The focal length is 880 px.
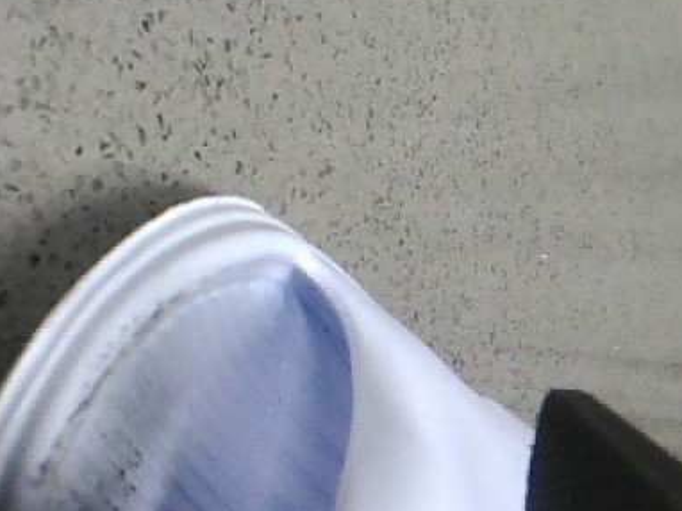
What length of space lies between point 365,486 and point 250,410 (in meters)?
0.024

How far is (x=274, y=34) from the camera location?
18.9 centimetres

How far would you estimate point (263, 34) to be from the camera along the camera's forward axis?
18.6 cm

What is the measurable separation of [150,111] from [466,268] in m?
0.138

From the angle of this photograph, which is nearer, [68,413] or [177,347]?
[68,413]

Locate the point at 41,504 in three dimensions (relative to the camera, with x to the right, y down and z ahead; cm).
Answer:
(-3.8, 3.2, 11.2)

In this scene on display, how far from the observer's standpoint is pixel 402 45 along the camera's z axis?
23.6 cm

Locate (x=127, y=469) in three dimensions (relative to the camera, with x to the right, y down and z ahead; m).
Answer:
(-0.031, 0.031, 0.129)

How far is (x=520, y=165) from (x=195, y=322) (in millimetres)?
192

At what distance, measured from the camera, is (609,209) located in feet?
1.272

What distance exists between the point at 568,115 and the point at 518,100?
0.159 feet

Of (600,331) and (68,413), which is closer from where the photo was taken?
(68,413)

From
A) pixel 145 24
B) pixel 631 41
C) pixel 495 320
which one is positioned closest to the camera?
pixel 145 24

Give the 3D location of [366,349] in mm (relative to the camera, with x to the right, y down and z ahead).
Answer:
(4, 16, 151)

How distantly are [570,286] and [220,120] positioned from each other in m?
0.209

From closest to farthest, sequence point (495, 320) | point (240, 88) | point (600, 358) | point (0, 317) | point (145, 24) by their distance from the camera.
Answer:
1. point (0, 317)
2. point (145, 24)
3. point (240, 88)
4. point (495, 320)
5. point (600, 358)

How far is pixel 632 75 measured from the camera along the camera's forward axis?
0.416 meters

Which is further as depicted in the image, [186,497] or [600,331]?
[600,331]

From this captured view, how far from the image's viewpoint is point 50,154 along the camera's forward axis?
0.455 feet

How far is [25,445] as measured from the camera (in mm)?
108

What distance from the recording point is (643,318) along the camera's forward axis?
428mm

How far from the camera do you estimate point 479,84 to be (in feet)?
0.911

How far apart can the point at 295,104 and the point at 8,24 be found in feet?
0.253
